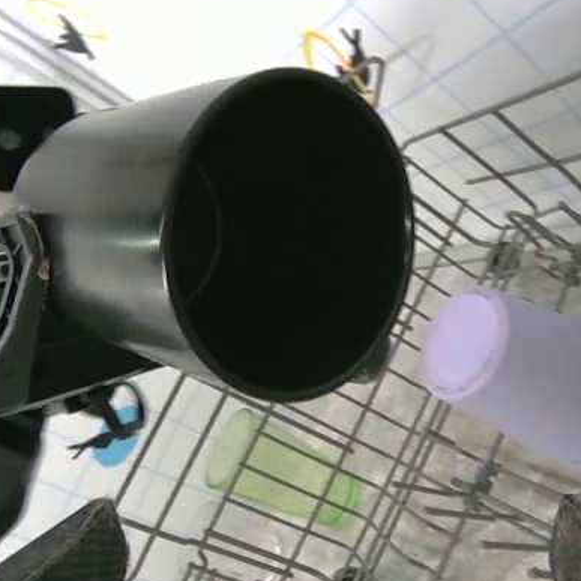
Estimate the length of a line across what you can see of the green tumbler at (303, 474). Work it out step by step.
Actual span ~ 15.5 cm
Opposite edges: (213, 443), (358, 493)
Apparent span = sqrt((358 - 213)**2 + (493 - 443)**2) = 153 px
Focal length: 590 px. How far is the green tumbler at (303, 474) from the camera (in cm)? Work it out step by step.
Depth = focal length * actual span / apparent span = 590 * 15.5 / 153 = 59.8 cm
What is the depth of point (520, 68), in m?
0.425
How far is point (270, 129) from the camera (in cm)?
16.1
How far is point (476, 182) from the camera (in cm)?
56.8
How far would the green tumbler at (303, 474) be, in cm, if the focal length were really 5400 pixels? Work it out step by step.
Depth = focal length * actual span / apparent span = 5400 * 15.5 / 153 = 547.1 cm
